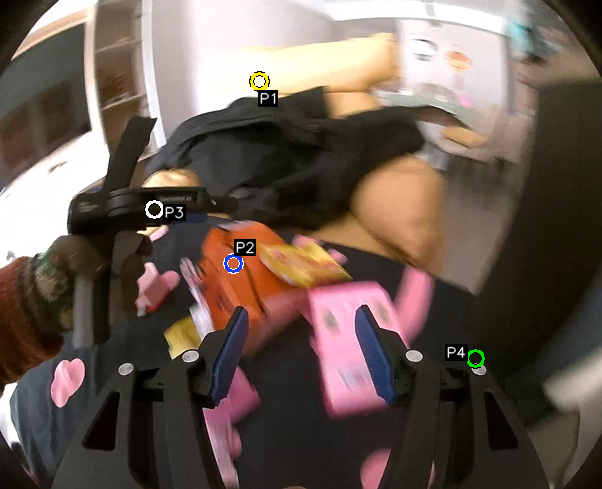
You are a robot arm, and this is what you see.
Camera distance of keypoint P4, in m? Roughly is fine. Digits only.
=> 0.19
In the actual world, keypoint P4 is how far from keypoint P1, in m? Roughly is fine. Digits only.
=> 1.02
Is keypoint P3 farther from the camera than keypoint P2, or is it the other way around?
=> keypoint P2
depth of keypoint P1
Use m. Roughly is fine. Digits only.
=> 0.72
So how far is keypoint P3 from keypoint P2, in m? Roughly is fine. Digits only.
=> 0.10
